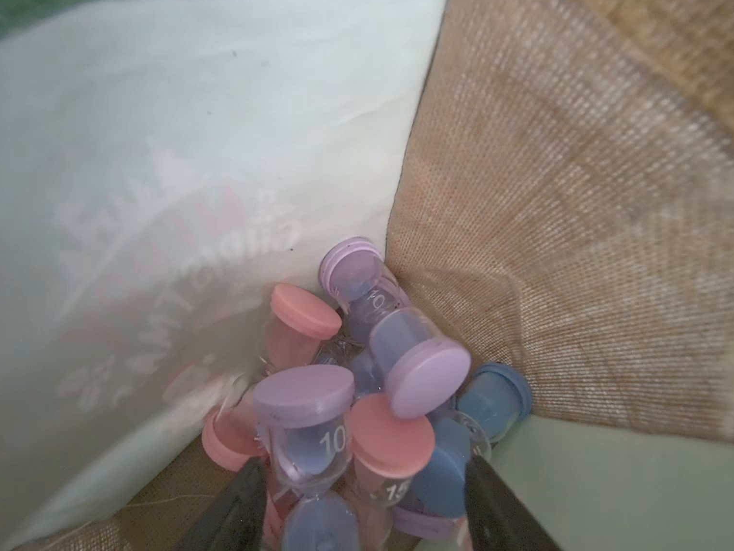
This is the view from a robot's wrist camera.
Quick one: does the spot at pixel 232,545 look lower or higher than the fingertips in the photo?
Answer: lower
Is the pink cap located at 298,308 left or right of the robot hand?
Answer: left
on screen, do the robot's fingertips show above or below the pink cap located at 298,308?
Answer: below
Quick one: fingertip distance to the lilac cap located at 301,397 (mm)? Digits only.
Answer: 41
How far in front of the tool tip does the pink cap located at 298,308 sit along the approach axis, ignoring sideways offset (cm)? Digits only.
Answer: 7.9
